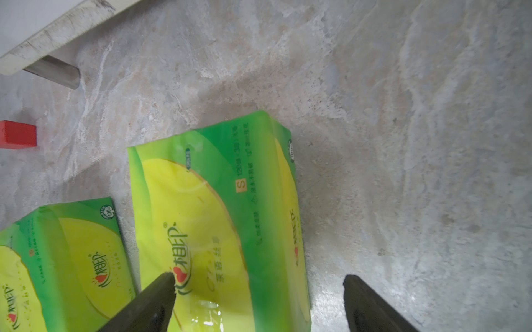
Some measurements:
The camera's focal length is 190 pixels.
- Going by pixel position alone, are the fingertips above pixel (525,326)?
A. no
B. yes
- B. yes
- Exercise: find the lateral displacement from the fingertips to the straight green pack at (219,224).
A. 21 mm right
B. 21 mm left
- B. 21 mm left
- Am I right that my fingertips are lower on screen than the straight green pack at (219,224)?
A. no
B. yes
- B. yes
